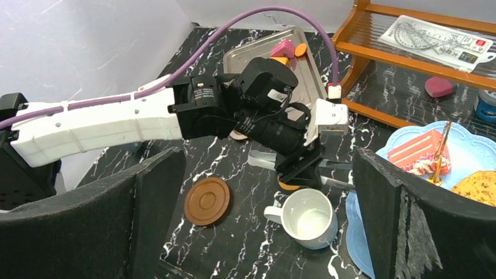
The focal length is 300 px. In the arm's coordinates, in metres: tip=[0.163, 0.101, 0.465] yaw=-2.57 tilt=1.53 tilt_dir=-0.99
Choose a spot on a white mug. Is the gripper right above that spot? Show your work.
White mug: at (305, 215)
Spot straight below the gripper: below the image
Error right in the image ≈ -0.079 m
Error up in the image ≈ 0.116 m
Image right, in the arm's axes = (cos(yaw), sin(yaw)) = (cos(-2.57), sin(-2.57)) = (-0.841, -0.541)
Image up, in the arm's axes = (-sin(yaw), cos(yaw)) = (0.541, -0.841)
Move = error right × image right + error up × image up = -0.079 × (-0.841, -0.541) + 0.116 × (0.541, -0.841) = (0.129, -0.055) m
Target = tip + move = (0.163, 0.101) + (0.129, -0.055) = (0.292, 0.046) m
Distance to move = √(0.129² + (-0.055)²) = 0.140 m
Lined up (within 0.02 m)? 0.140 ≥ 0.02, so no
